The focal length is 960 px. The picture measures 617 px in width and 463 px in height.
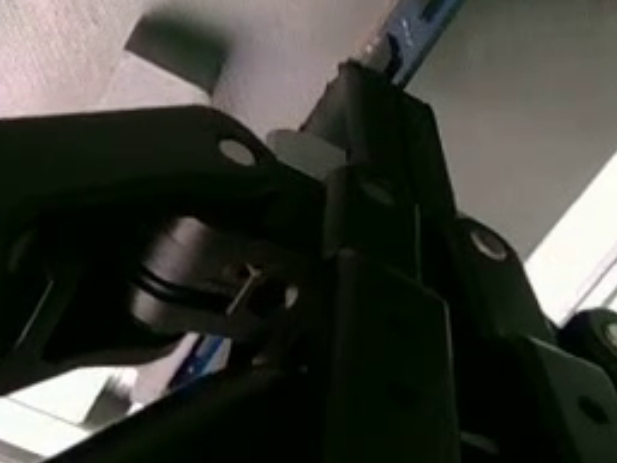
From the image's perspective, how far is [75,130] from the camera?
4.14 inches

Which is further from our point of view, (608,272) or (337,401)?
(608,272)

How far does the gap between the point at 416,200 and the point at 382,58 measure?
0.130 ft

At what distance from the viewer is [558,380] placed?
0.099 m

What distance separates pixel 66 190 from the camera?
96mm

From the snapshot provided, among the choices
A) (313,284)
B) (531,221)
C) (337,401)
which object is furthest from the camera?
(531,221)

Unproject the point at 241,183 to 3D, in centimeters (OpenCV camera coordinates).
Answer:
(-0.8, -0.6, 11.2)

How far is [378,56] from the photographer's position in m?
0.163

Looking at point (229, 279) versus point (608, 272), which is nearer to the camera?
point (229, 279)

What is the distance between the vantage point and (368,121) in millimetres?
138

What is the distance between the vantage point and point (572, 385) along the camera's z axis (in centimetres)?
9.9

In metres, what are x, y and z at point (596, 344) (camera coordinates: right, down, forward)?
(0.037, 0.014, 0.122)

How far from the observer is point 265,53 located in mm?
172

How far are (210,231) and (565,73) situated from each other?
91 mm

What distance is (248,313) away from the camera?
114mm

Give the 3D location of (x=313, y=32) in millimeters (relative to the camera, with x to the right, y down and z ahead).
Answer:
(1, -36, 170)

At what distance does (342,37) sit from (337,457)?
0.108m

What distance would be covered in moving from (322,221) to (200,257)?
0.017 meters

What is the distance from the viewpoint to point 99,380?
22.4cm

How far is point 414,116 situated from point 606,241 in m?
0.071

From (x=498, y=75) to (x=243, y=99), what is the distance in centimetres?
4.7

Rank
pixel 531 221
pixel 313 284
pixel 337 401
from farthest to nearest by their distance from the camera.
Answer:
1. pixel 531 221
2. pixel 313 284
3. pixel 337 401

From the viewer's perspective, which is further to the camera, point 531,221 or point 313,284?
point 531,221
